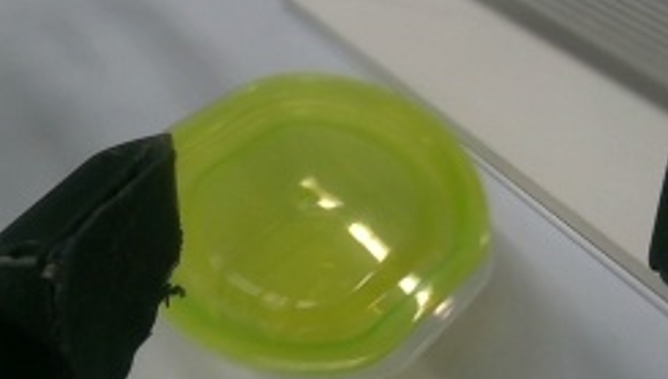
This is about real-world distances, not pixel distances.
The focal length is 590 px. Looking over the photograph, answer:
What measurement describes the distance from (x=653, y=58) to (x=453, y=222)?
0.592 ft

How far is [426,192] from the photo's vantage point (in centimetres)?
18.2

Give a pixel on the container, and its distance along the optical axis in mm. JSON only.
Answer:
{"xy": [325, 224], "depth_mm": 185}

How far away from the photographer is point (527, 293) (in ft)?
0.739

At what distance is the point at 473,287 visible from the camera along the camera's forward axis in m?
0.162

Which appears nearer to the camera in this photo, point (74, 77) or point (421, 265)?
point (421, 265)

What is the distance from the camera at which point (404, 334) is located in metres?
0.150

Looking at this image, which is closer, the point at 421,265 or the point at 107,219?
the point at 107,219

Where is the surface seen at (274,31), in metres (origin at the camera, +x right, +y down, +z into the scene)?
(-0.033, -0.089, 0.328)

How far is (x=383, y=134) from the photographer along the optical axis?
19.6cm

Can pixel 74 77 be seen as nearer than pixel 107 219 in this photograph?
No

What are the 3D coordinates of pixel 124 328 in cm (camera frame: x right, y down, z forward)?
(-2.6, 1.7, 7.7)

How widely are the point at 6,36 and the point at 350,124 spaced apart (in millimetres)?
238

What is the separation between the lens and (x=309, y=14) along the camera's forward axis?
31.6 centimetres

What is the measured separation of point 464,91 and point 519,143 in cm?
3.8

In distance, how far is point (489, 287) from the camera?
22.7 cm

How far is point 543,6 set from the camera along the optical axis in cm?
31.0

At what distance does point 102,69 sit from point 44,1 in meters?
0.081
